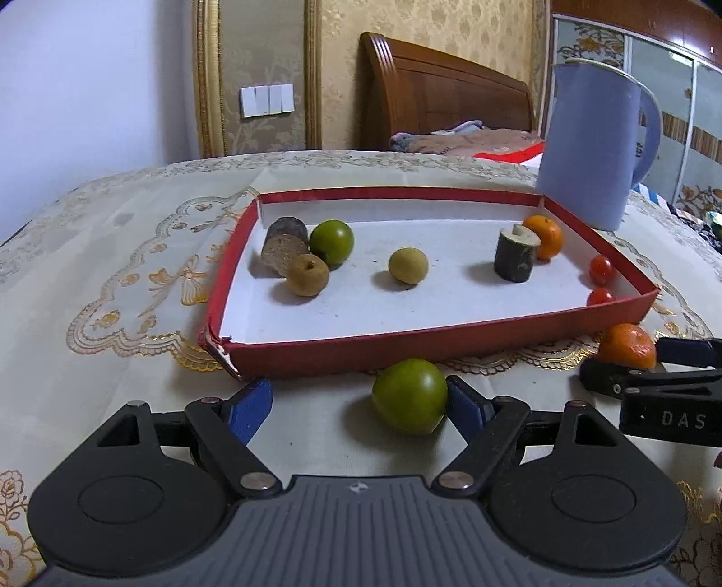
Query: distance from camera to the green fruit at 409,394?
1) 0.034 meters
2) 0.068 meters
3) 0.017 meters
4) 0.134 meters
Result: 4
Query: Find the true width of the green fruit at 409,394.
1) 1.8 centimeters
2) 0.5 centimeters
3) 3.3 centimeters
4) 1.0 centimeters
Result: 3
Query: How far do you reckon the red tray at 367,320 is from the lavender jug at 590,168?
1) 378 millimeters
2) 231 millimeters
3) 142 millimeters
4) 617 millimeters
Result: 1
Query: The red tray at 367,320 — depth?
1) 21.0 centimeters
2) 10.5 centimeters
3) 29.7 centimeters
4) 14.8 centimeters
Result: 1
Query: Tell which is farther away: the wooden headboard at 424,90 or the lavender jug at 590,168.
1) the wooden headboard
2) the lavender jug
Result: 1
